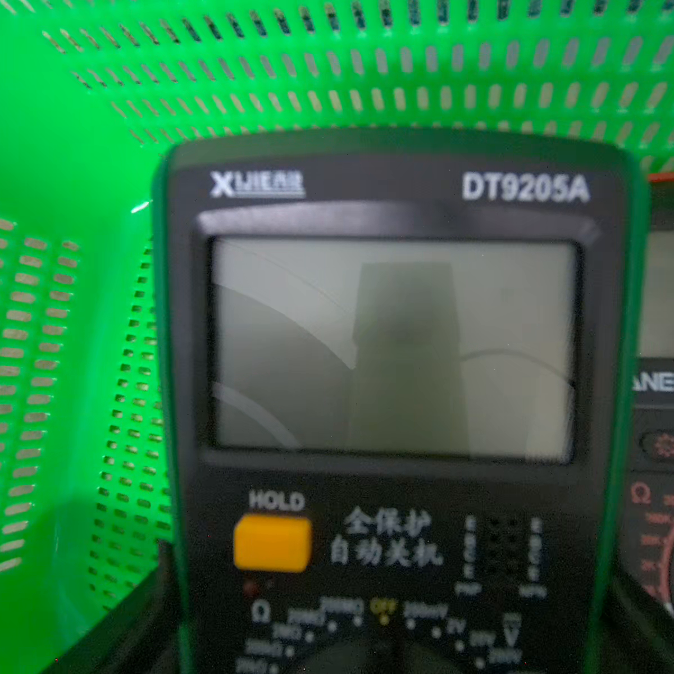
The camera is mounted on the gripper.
Aiming the tool tip at the multimeter at 397,286 without moving forward requires 0 cm right and 7 cm up.
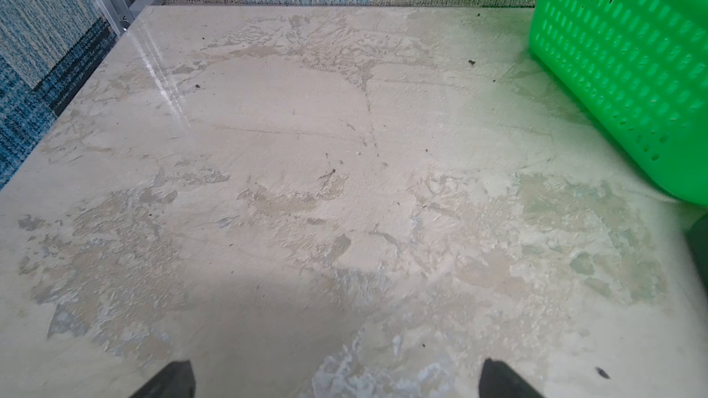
Aiming the tool tip at the basket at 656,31 without moving forward requires 18 cm right and 9 cm up.
